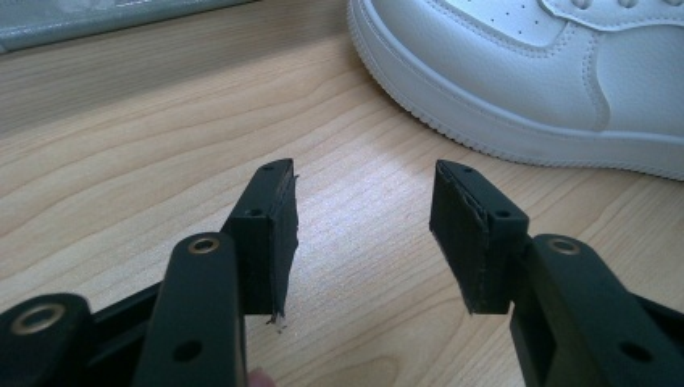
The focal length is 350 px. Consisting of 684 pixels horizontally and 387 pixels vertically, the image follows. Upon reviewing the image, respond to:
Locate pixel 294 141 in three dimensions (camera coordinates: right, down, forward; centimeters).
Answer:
(-2.3, -2.5, 16.6)

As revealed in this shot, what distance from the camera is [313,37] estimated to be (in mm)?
204

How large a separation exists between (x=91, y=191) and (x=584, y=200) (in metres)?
0.234

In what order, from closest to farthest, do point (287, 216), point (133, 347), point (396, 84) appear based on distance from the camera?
point (133, 347), point (287, 216), point (396, 84)

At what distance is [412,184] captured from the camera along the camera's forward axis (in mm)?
168

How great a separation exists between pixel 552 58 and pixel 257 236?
0.501 ft

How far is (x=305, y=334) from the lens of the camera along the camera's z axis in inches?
4.96

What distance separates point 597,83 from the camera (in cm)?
15.7

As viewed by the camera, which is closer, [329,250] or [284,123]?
[329,250]

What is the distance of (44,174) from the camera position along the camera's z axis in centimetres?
13.3

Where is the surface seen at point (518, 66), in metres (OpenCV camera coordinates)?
(0.079, -0.057, 0.156)

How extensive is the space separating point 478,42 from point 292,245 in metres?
0.123

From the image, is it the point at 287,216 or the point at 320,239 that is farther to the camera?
the point at 320,239

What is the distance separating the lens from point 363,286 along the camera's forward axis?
13.9cm

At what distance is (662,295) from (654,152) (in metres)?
0.074

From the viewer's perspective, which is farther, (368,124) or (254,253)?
(368,124)

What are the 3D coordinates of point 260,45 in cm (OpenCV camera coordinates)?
(-4.5, -8.1, 19.1)

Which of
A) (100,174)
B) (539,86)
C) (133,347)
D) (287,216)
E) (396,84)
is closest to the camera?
(133,347)

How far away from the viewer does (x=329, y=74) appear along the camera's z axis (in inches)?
7.56

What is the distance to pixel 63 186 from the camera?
13.3 cm

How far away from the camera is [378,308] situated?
5.37 inches

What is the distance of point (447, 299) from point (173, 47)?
17.8cm

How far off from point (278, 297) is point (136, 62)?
0.486ft
